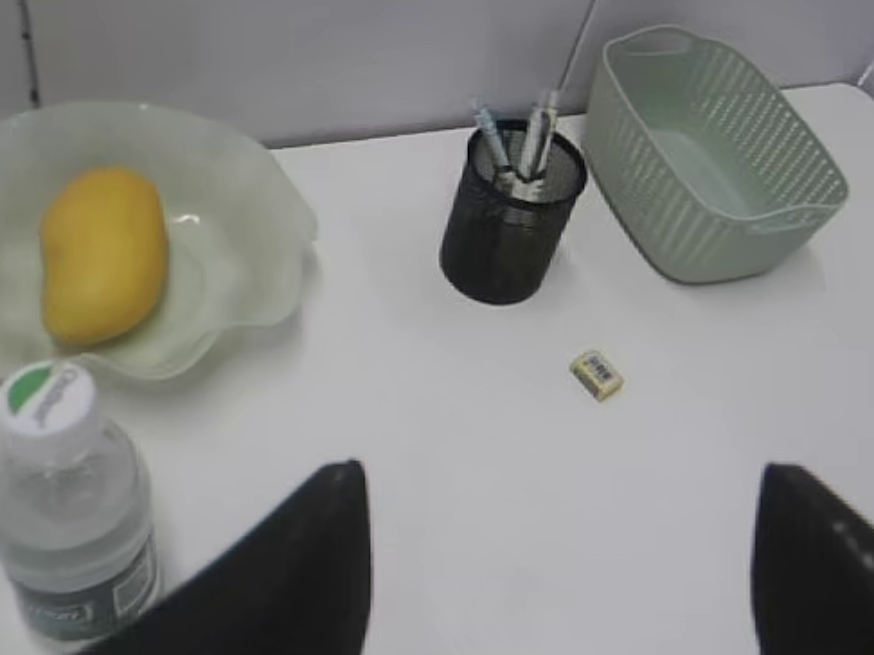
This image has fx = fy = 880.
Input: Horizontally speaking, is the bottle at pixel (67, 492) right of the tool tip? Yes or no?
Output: no
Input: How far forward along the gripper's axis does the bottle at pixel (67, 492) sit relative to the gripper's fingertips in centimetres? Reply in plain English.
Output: The approach-axis offset between the TCP and the bottle at pixel (67, 492) is 18.4 cm.
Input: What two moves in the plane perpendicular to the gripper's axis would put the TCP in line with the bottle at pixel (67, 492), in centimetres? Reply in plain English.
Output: To center the bottle at pixel (67, 492) on the tool axis, the gripper moves 18.1 cm left and 11.5 cm down.
